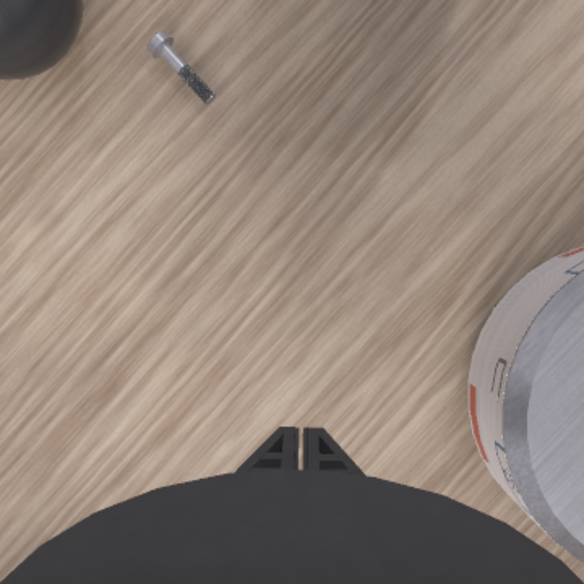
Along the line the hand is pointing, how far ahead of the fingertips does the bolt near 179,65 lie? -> approx. 50 millimeters
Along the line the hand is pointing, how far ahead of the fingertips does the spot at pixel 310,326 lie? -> approx. 42 millimeters
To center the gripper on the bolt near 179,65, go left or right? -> left
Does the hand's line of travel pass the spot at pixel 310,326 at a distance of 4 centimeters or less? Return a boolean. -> true
